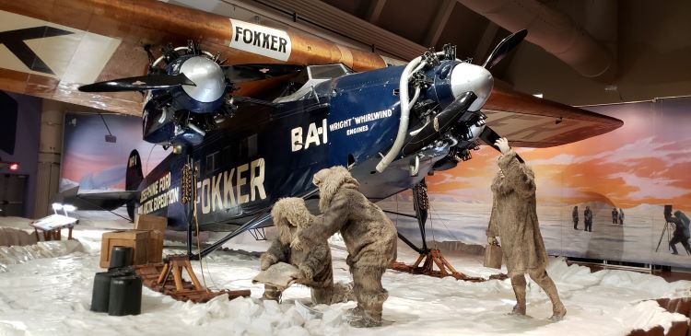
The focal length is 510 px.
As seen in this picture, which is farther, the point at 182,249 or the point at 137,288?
the point at 182,249

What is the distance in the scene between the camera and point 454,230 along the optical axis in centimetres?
1118

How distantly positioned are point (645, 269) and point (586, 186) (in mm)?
1704

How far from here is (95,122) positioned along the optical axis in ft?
39.1

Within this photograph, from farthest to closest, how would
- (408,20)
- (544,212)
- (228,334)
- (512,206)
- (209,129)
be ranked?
(408,20) → (544,212) → (209,129) → (512,206) → (228,334)

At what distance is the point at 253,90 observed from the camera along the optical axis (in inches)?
296

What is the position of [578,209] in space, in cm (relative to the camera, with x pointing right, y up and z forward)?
(429, -77, 946)

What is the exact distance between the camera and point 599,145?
31.3 ft

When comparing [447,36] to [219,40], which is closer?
[219,40]

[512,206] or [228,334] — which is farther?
[512,206]

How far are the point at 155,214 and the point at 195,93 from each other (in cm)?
416

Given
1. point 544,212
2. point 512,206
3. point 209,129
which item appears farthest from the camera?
point 544,212

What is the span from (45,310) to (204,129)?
2.68m

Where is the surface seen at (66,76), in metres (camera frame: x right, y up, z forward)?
(-3.70, 1.21, 6.80)

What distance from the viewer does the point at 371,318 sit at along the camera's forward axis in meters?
3.43

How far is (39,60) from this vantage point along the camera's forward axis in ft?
20.5

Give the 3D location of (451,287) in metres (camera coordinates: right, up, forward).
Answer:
(1.19, -1.34, 5.71)

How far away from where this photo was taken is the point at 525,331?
3.46m

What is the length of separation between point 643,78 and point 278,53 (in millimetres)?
10608

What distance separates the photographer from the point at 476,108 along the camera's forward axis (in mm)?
4727

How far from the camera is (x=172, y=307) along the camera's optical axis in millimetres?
4020

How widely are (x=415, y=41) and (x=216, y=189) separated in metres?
7.98

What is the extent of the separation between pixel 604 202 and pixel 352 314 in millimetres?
7316
